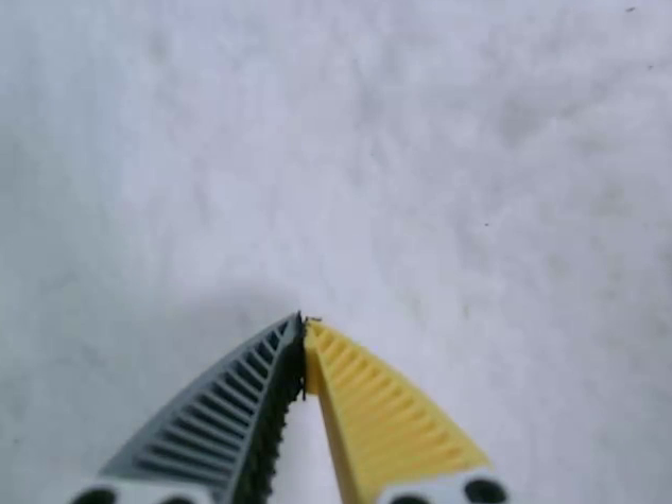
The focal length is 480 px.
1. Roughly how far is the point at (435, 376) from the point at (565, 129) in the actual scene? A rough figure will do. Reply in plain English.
The distance of the point at (435, 376) from the point at (565, 129) is about 82 mm.
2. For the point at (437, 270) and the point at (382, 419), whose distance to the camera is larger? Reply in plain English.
Between the point at (382, 419) and the point at (437, 270), the one that lies farther from the camera is the point at (437, 270).
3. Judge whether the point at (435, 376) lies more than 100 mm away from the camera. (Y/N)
Y
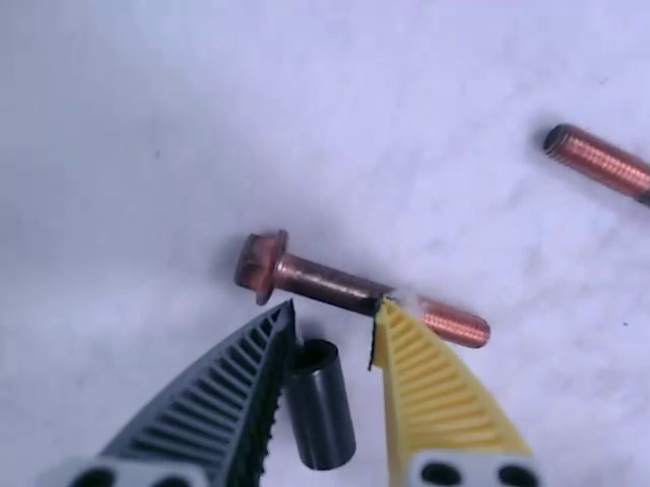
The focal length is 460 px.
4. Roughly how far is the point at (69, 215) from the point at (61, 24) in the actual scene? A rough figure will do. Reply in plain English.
The distance of the point at (69, 215) from the point at (61, 24) is about 45 mm.
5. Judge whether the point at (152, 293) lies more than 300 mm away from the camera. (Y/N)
N
